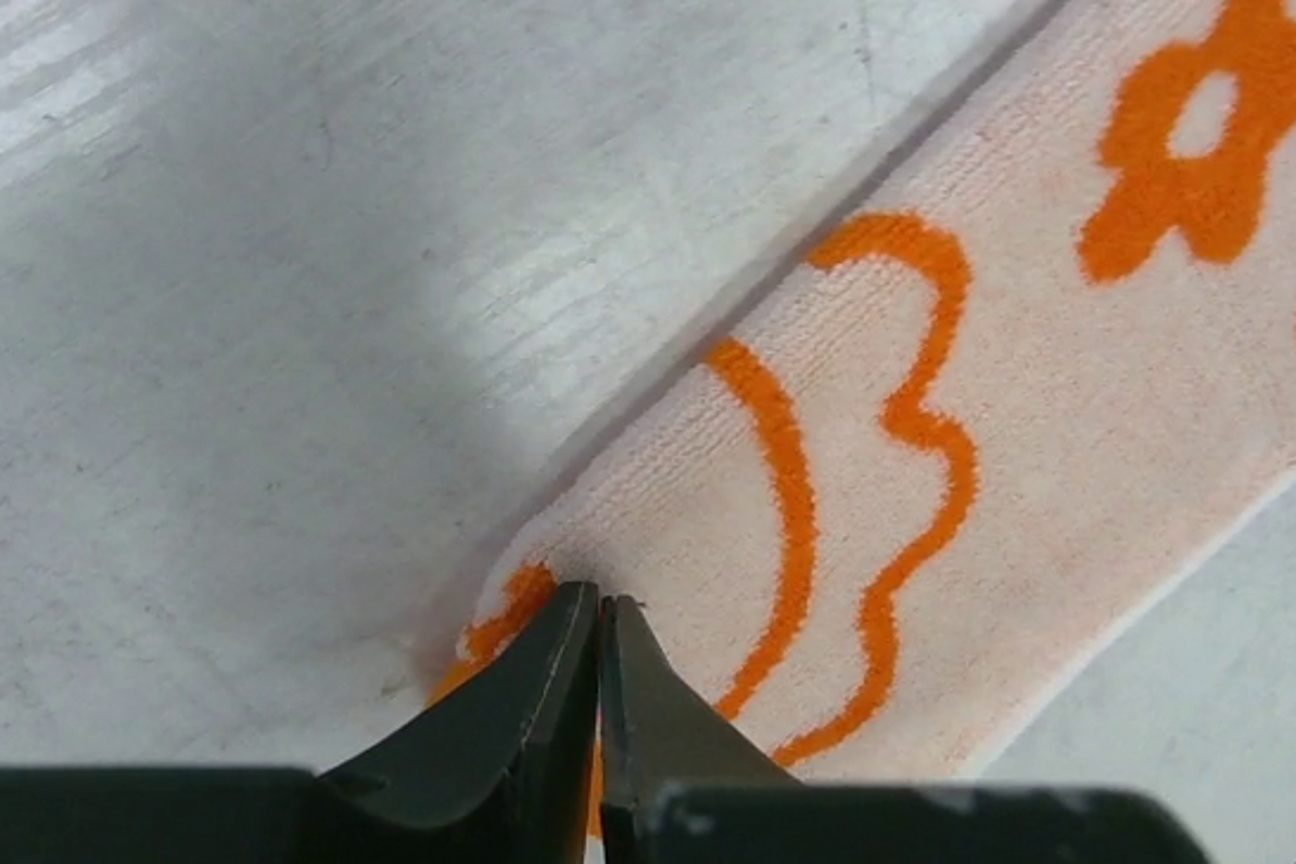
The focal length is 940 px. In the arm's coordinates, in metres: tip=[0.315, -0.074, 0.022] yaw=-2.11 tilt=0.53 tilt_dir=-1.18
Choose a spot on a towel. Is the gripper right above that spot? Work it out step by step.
Towel: at (1095, 321)
Going straight down, the gripper lands at: (584, 588)
Error right in the picture ≈ 0.092 m
Error up in the picture ≈ 0.039 m
Picture right, in the arm's axes = (cos(yaw), sin(yaw)) = (cos(-2.11), sin(-2.11)) = (-0.513, -0.858)
Picture up, in the arm's axes = (-sin(yaw), cos(yaw)) = (0.858, -0.513)
Move = error right × picture right + error up × picture up = 0.092 × (-0.513, -0.858) + 0.039 × (0.858, -0.513) = (-0.014, -0.099) m
New position = tip + move = (0.315, -0.074) + (-0.014, -0.099) = (0.301, -0.173) m
Length of the move = √((-0.014)² + (-0.099)²) = 0.100 m
Lined up (within 0.02 m)? 0.100 ≥ 0.02, so no
